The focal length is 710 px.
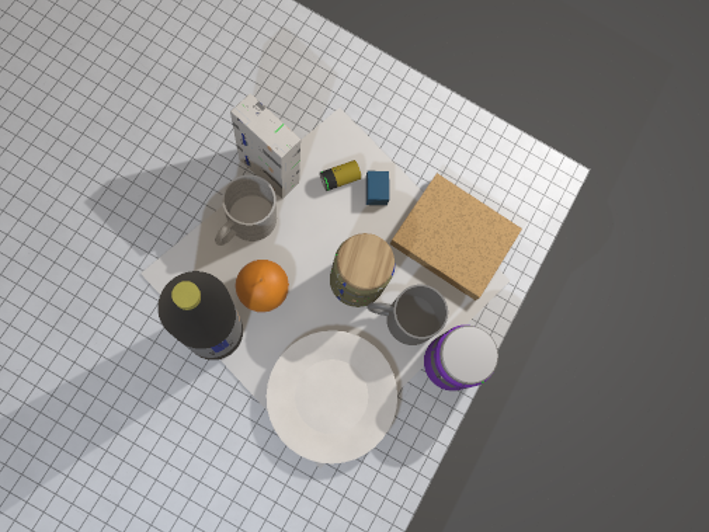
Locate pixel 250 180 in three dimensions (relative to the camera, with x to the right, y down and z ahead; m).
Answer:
(-0.157, -0.129, 1.082)

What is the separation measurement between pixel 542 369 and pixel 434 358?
87.3cm

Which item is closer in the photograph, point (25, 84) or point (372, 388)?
point (372, 388)

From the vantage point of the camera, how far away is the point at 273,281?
105.4cm

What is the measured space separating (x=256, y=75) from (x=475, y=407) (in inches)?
39.39

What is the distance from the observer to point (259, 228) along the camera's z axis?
1.074m

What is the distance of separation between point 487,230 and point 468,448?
2.598 ft

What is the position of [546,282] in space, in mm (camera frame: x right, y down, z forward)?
(508, 45, 1865)

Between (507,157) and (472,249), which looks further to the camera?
(507,157)

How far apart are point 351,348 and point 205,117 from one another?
0.452 m

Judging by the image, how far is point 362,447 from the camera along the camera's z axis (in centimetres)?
106.4

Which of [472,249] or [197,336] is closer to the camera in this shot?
[197,336]

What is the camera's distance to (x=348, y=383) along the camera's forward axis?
1.098m

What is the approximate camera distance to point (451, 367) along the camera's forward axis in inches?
39.20

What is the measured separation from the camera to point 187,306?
2.615 feet

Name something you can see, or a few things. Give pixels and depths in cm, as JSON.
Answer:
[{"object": "plate", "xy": [332, 396], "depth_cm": 109.1}, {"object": "jar", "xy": [461, 358], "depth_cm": 100.0}, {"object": "box", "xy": [267, 145], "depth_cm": 98.5}]

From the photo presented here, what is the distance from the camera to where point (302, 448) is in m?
1.056

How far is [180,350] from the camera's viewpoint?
1.094 metres
